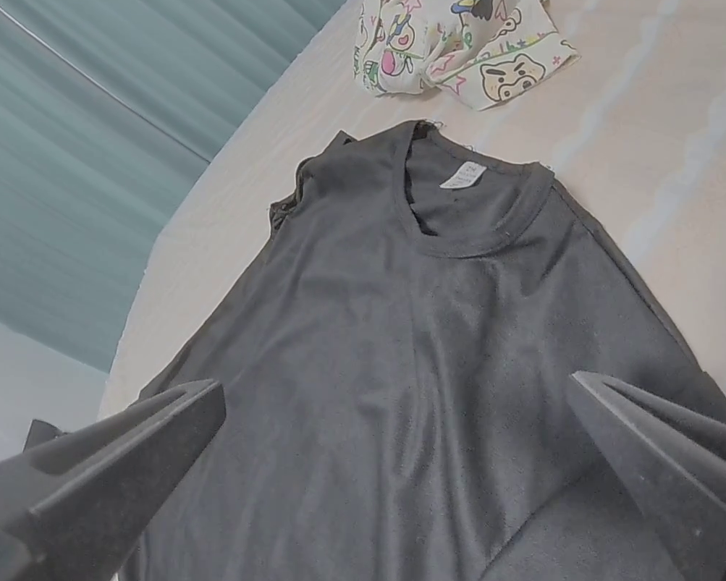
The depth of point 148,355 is 0.695 m.
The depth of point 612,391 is 0.080 m.
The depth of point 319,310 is 0.322 m.
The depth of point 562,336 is 0.164 m.
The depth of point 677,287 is 0.132 m.
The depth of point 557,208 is 0.170 m.
